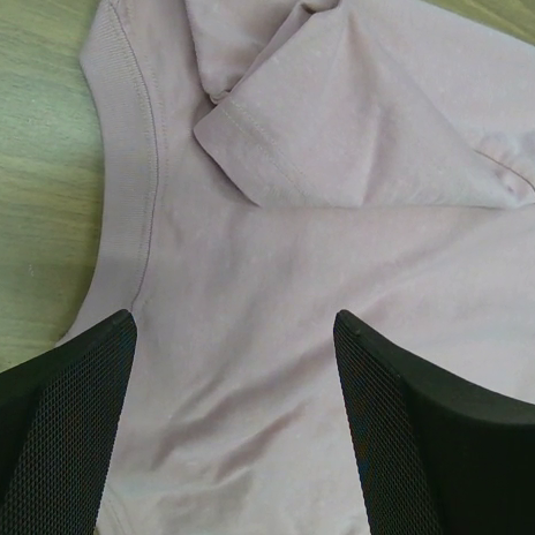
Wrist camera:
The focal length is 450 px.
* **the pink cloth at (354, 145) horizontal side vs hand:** Right
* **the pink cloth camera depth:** 22.8cm
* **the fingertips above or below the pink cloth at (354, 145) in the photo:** Below
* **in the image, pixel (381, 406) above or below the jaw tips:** Below
